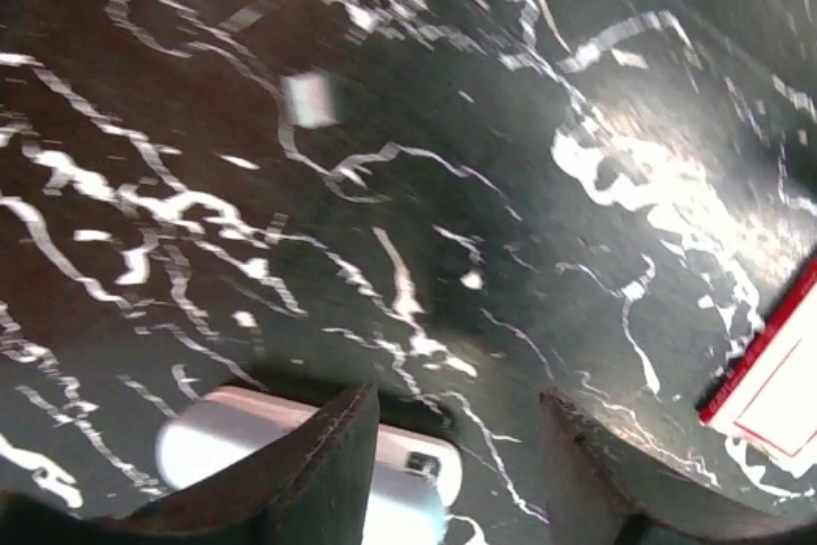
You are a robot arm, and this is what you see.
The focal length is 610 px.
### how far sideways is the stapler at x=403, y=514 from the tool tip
left: 1.7 centimetres

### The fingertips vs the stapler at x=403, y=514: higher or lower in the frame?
higher

